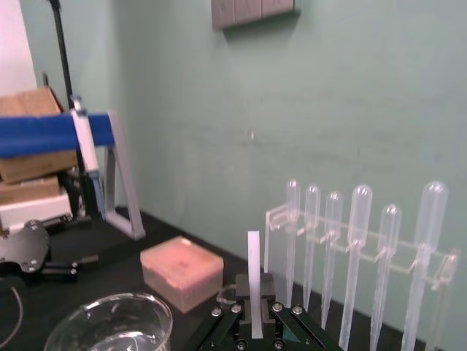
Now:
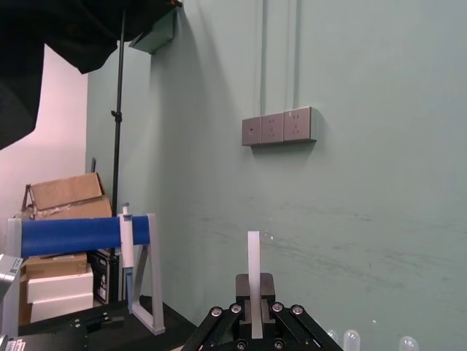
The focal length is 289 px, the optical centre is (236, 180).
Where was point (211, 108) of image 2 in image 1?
out of view
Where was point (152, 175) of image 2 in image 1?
[114, 83]
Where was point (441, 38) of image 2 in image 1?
out of view
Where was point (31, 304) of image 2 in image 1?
[7, 230]
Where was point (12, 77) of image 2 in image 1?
out of view
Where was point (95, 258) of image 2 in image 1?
[68, 181]
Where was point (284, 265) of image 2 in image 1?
[266, 163]
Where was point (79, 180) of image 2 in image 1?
[29, 96]
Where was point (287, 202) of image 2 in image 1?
[268, 92]
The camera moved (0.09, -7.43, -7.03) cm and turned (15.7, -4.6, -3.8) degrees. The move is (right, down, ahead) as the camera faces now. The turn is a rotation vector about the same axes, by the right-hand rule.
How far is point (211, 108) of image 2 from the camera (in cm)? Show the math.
Match in image 1: out of view, so can't triangulate
Estimated depth ≈ 112.2 cm
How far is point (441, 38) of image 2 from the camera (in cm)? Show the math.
Match in image 1: out of view, so can't triangulate
Estimated depth ≈ 57.5 cm
